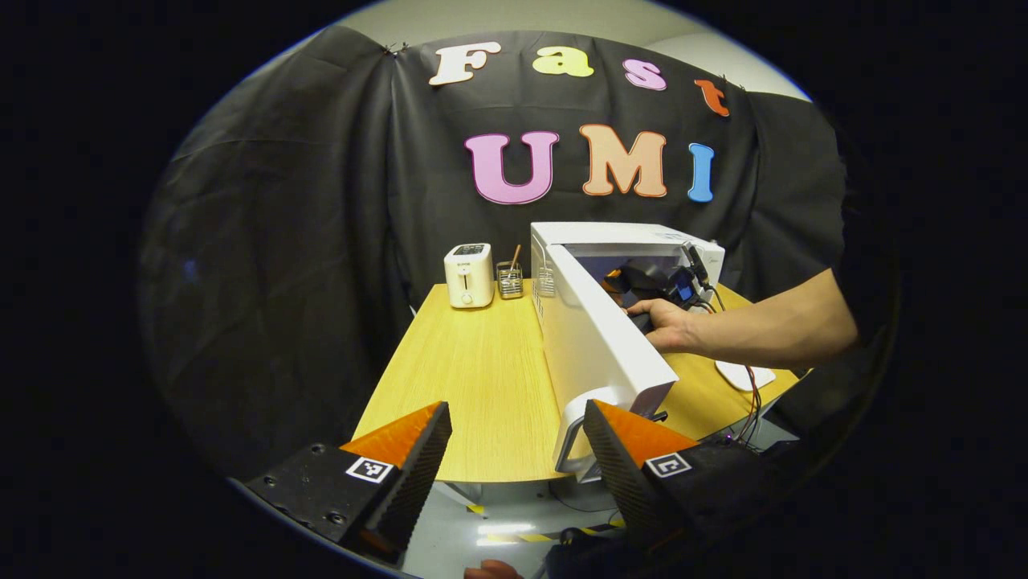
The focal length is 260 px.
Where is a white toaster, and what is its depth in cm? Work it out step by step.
Location: (469, 258)
Edge pixels: (445, 279), (493, 273)
Size in pixels = sqrt((493 - 445)^2 + (279 - 273)^2) = 48 px
Actual size ≈ 13.5 cm
Distance = focal length * actual size / size in pixels = 260 * 13.5 / 48 = 73.1 cm
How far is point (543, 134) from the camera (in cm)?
71.6
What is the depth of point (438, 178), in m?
0.79
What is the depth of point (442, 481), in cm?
25.5
